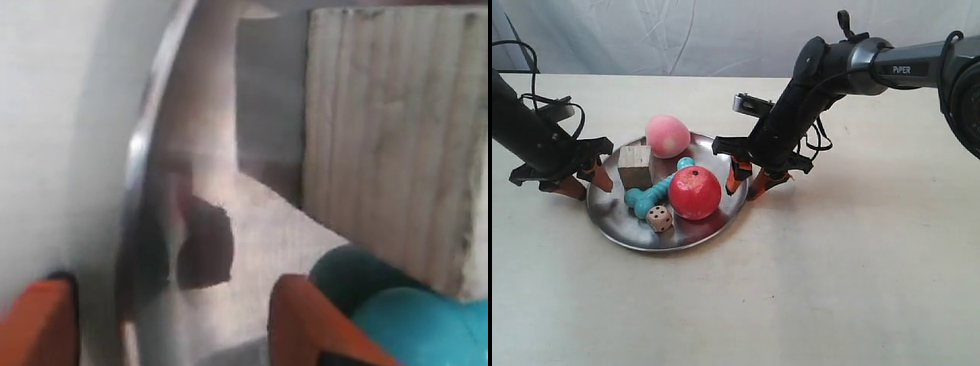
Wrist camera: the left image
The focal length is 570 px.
Q: How far sideways, vertically and forward or back is the cube seen at (393, 143) from the tool tip (cm)?
A: I'd say 4.0 centimetres right, 3.8 centimetres up and 0.0 centimetres forward.
